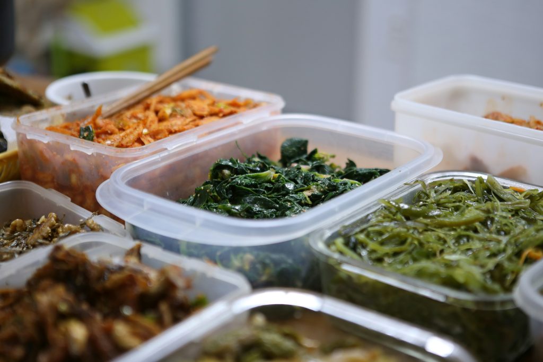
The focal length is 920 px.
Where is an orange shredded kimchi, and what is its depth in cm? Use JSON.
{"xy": [157, 118], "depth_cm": 70.5}
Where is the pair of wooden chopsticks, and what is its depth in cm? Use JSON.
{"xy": [163, 80], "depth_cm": 74.3}
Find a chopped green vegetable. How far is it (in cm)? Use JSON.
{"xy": [276, 184], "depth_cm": 62.2}
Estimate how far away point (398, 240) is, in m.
0.545
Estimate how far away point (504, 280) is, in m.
0.508
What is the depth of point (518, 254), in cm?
52.8
